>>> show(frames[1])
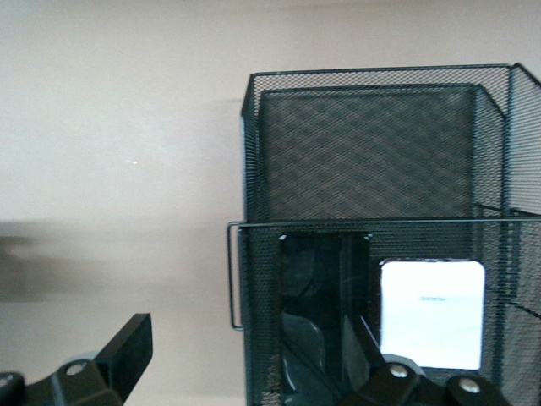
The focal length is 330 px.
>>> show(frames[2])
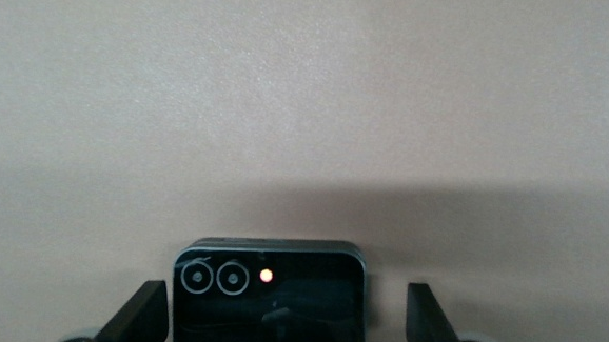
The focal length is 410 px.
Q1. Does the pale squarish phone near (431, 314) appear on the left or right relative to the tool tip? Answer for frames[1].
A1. Right

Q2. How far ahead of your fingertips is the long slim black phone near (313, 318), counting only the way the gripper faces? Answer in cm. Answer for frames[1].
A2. 9.2 cm

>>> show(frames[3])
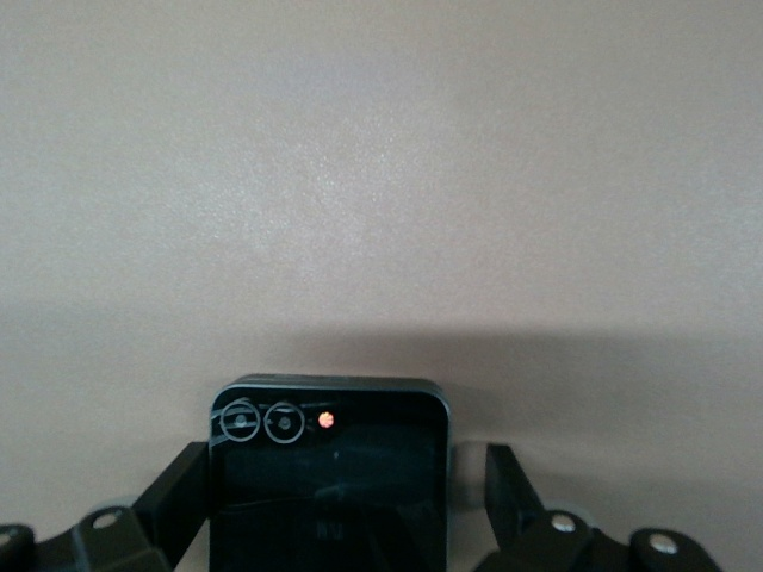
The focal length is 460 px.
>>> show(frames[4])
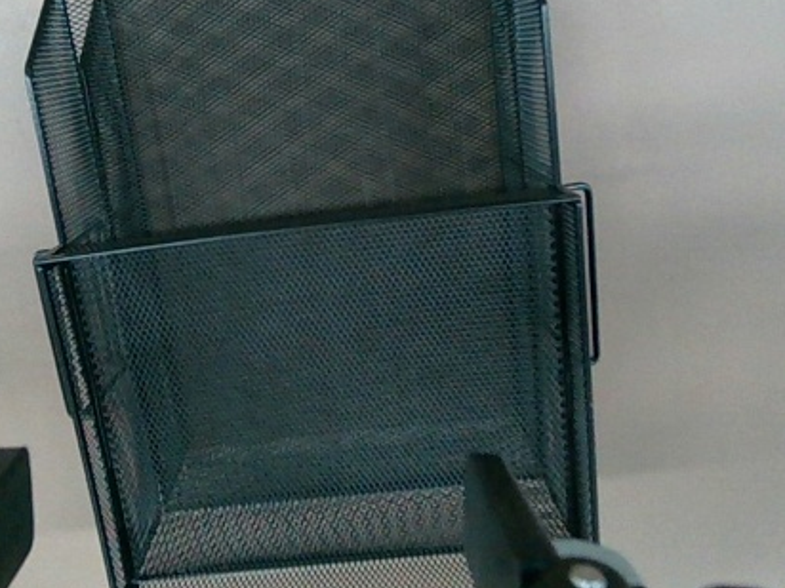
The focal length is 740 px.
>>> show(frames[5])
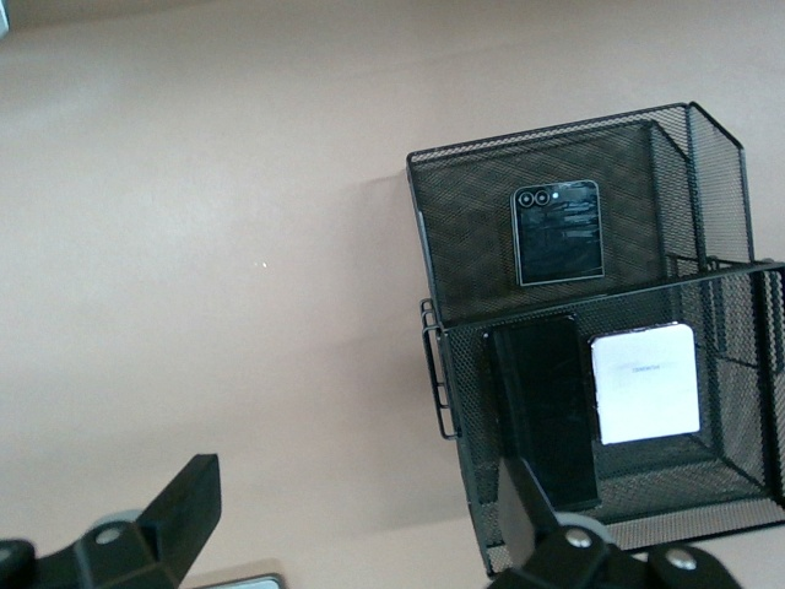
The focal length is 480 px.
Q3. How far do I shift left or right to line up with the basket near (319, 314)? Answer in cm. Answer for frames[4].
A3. 2.4 cm right

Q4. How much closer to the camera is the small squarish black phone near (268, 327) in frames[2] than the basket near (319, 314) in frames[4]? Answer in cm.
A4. 33.6 cm

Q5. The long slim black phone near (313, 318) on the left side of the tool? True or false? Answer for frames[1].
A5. False

